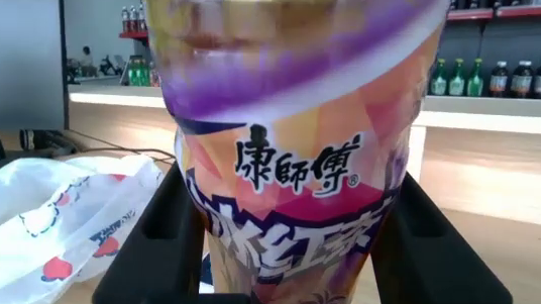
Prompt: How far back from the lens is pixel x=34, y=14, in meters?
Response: 0.695 m.

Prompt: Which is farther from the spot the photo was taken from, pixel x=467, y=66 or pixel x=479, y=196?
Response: Pixel x=467, y=66.

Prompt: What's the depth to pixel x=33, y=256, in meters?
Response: 0.254 m.

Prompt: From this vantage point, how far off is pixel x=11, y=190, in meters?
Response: 0.441 m.

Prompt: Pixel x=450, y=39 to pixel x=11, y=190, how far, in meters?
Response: 2.004 m.

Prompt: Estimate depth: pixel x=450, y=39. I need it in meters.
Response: 1.791 m.

